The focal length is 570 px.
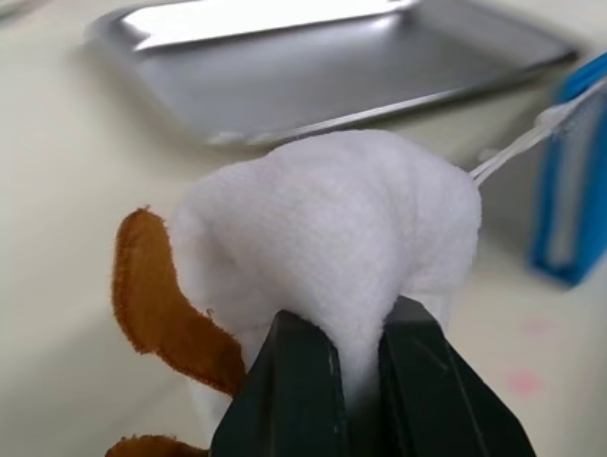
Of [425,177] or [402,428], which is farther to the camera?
[425,177]

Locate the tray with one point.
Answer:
(316, 66)

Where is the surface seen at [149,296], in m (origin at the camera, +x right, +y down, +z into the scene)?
(-0.021, 0.010, 0.078)

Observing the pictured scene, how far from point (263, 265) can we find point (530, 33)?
16.33 inches

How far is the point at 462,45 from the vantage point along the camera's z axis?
0.461 metres

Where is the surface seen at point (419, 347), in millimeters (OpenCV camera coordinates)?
(15, 15, 71)

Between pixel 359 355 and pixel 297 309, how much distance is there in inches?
0.43

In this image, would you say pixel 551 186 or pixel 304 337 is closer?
pixel 304 337

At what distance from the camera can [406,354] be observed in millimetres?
70

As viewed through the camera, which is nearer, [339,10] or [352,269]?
[352,269]

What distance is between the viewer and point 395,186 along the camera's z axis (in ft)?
0.302

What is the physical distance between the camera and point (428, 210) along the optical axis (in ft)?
0.316

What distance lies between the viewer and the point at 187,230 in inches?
3.78

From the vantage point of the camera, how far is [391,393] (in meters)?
0.066

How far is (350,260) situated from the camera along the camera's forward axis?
76 millimetres

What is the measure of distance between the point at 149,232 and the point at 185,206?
0.021 meters

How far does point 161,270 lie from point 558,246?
18.9 centimetres

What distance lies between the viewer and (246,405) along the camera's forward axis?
0.221 ft
